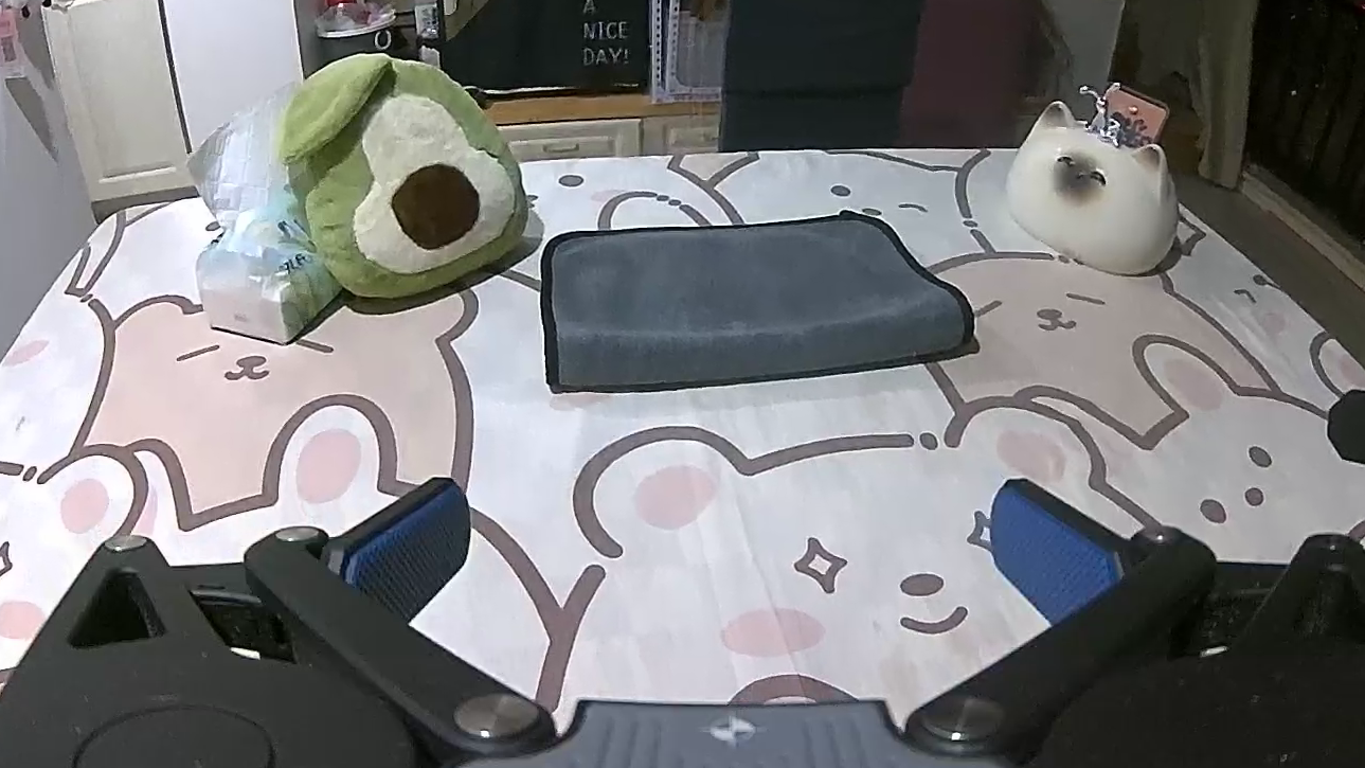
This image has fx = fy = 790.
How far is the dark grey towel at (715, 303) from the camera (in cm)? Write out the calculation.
Physical size: about 29.7 cm
Endpoints: (543, 316), (952, 286)
Size in pixels = sqrt((952 - 543)^2 + (316 - 286)^2) = 410 px
Distance = focal length * physical size / size in pixels = 790 * 29.7 / 410 = 57.2 cm
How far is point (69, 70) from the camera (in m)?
1.745
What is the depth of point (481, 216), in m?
0.581
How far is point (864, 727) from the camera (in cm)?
5.9
